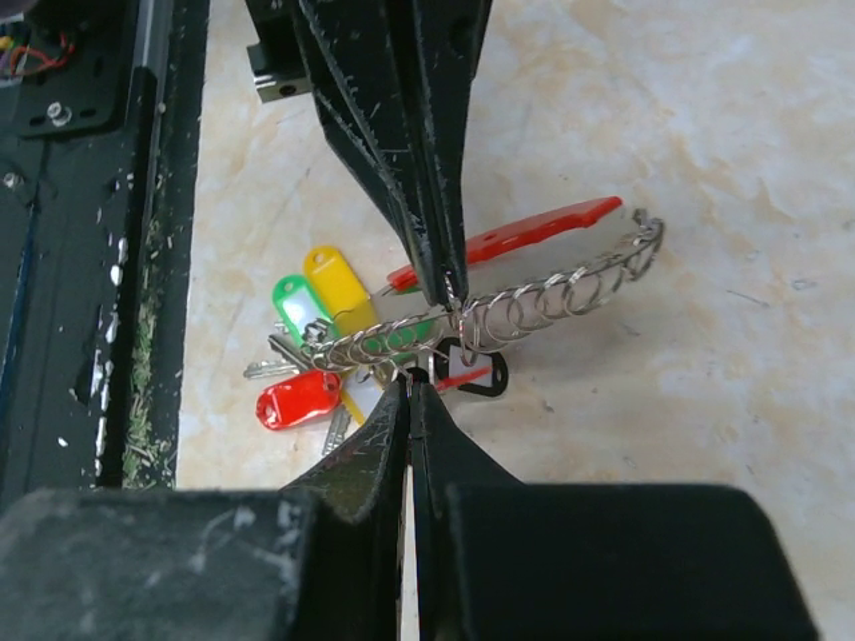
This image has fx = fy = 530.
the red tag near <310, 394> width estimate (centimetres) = 2
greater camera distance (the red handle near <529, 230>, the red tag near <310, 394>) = red tag
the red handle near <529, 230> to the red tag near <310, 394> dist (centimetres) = 13
